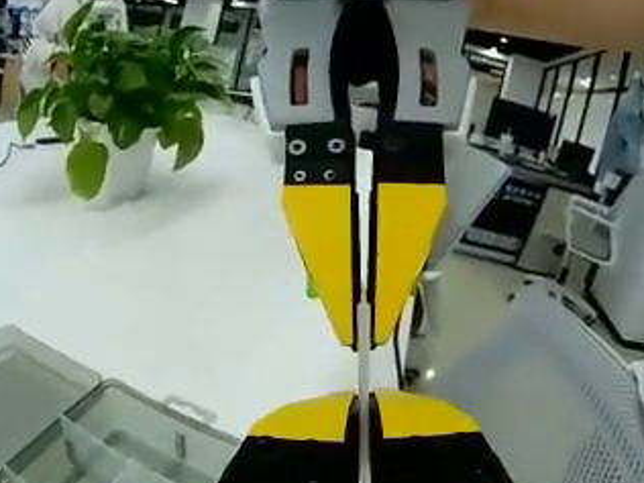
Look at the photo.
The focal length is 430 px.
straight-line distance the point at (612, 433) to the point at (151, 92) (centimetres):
67
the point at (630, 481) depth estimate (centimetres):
14
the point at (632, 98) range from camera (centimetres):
216
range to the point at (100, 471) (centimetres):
23
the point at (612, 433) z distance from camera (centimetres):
17
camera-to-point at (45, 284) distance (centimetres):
40
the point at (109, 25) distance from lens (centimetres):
59
